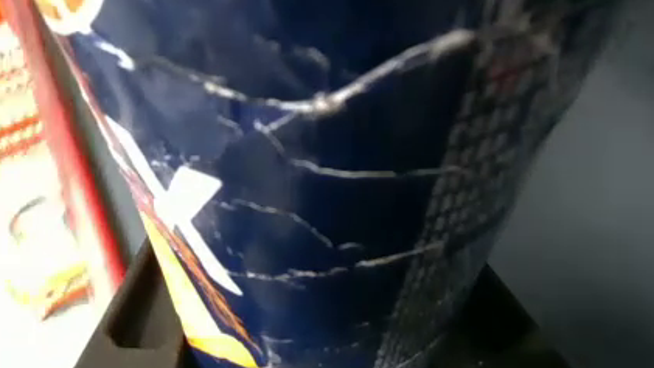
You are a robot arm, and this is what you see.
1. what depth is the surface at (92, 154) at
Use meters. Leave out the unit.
0.266
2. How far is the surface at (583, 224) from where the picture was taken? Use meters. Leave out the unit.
0.248
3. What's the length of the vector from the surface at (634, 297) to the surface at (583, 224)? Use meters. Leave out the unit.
0.038
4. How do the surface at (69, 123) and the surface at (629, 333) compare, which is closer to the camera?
surface at (629, 333)
